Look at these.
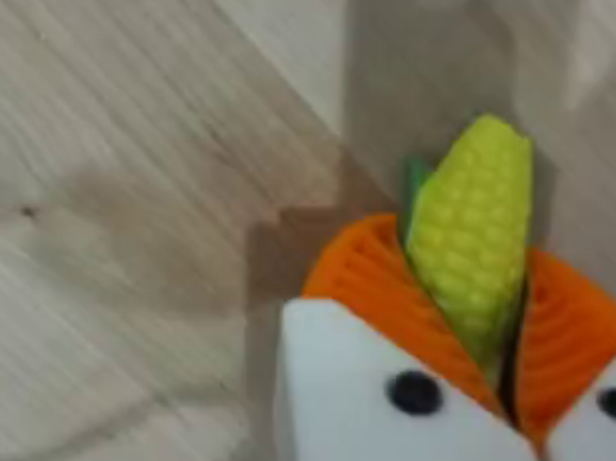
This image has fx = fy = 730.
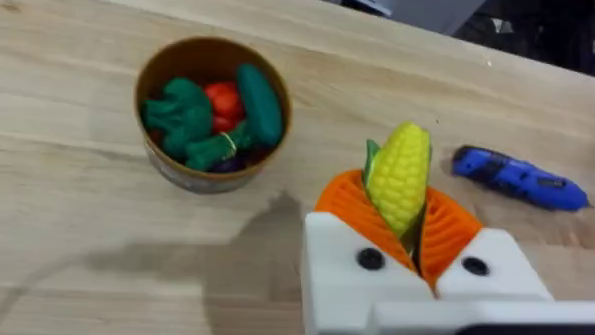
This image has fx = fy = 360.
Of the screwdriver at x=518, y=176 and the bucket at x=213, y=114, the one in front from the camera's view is the bucket.
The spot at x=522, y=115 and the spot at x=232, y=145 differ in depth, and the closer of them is the spot at x=232, y=145.
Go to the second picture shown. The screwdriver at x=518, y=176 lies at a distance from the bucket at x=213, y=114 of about 408 millimetres.
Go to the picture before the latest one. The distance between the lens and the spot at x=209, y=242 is 201 millimetres.
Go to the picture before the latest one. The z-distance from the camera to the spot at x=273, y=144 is 193 millimetres.
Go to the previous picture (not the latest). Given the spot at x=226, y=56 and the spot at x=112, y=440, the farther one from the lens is the spot at x=112, y=440.
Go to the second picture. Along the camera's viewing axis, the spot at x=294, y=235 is 415 millimetres out.
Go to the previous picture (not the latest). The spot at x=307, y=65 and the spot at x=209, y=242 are 55 millimetres apart.
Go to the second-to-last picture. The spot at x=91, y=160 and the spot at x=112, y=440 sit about 88 millimetres from each other.
